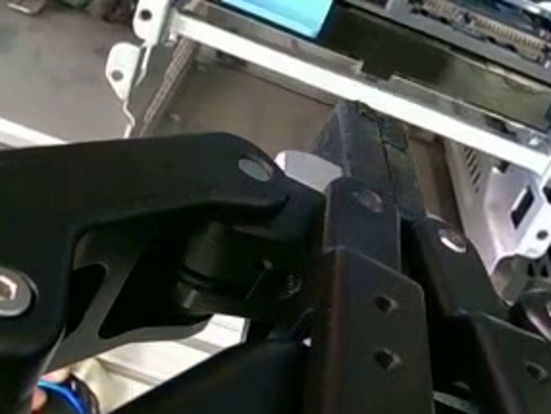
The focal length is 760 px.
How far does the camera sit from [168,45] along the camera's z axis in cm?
23.3

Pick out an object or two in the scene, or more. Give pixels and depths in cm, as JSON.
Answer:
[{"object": "disk", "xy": [426, 16], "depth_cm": 19.0}]

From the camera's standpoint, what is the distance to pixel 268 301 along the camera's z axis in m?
0.114

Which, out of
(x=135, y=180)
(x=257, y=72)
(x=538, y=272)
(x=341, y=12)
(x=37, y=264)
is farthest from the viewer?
(x=257, y=72)

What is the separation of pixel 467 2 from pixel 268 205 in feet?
0.381

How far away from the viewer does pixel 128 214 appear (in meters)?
0.095

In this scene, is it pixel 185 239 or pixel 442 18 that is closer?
pixel 185 239

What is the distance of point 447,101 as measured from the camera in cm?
20.7

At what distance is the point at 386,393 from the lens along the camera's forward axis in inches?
3.13

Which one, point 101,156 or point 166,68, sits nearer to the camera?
point 101,156

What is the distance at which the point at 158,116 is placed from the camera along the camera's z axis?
0.275 meters

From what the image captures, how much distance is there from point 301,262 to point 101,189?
1.26 inches

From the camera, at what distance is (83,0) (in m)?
0.335

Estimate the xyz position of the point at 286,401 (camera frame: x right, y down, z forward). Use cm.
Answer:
(0.1, 2.1, 8.3)

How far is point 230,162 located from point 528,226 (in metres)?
0.125

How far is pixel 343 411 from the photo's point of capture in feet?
0.244

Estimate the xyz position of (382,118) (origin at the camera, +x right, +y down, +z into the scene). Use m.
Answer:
(0.024, -0.020, 0.171)
